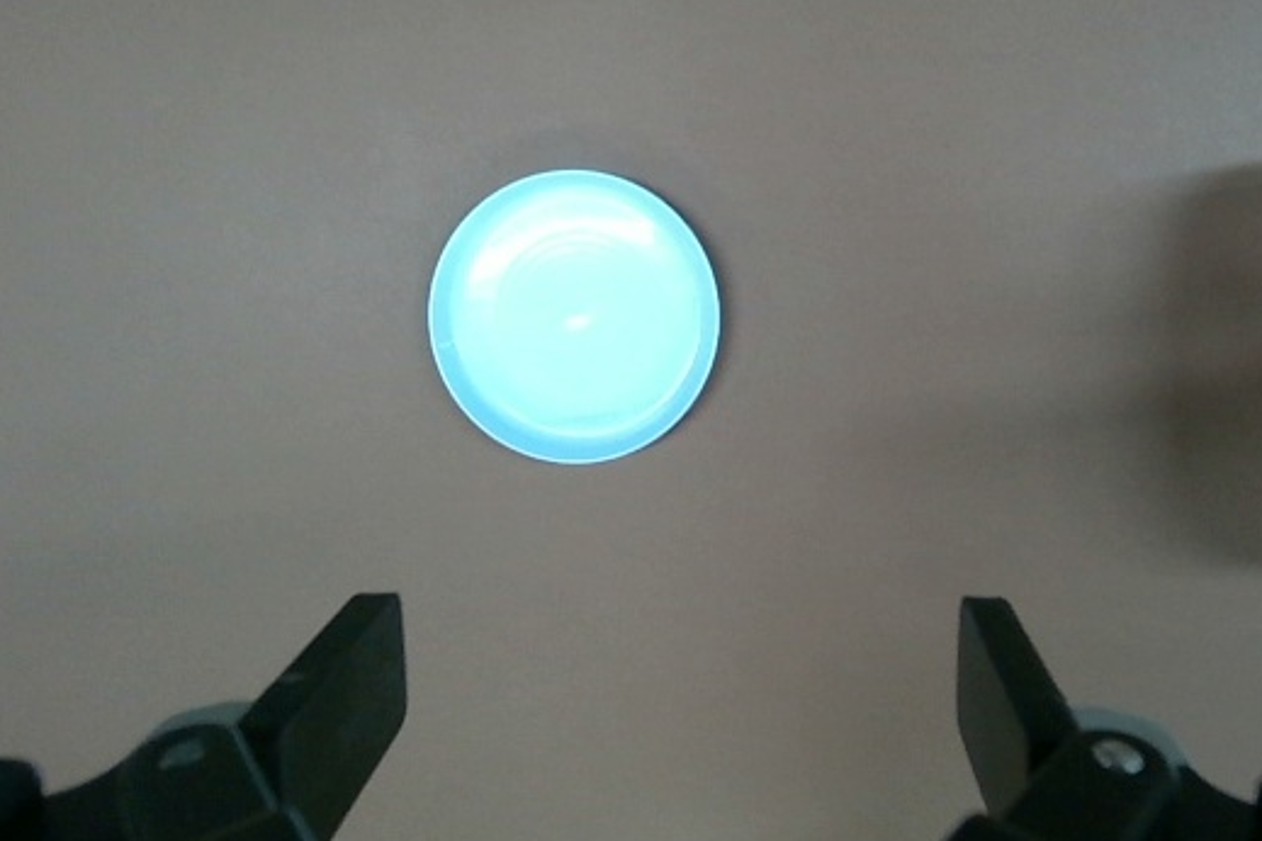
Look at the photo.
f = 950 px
The blue plate seen at (575, 314) is roughly 187 millimeters across.
The depth of the blue plate seen at (575, 314) is 605 millimeters.
